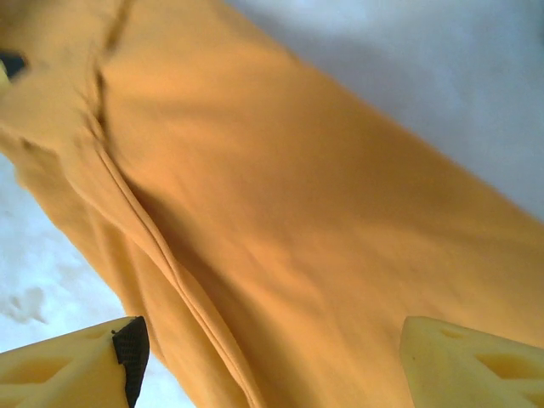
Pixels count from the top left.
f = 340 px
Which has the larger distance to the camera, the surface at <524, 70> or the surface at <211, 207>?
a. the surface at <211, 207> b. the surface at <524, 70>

a

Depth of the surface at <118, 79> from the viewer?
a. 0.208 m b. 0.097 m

a

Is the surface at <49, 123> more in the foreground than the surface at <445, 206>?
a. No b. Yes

a

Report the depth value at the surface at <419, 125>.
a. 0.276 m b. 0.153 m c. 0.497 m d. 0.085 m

b

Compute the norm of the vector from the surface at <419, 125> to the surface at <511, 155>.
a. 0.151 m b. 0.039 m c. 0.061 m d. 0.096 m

b

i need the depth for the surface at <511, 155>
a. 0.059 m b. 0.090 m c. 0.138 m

c

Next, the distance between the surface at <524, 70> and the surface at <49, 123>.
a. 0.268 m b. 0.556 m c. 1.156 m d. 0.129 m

a

